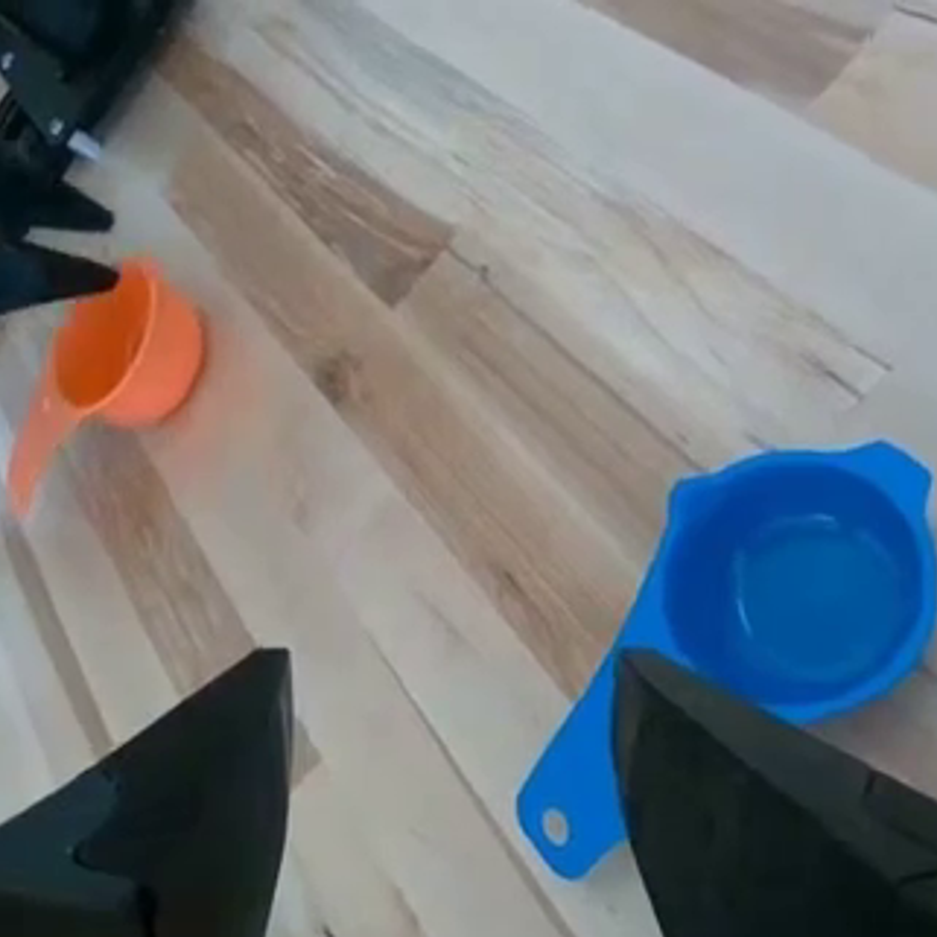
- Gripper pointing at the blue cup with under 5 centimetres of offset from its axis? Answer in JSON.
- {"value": false}
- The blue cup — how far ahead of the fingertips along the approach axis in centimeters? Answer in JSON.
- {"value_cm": 13.8}
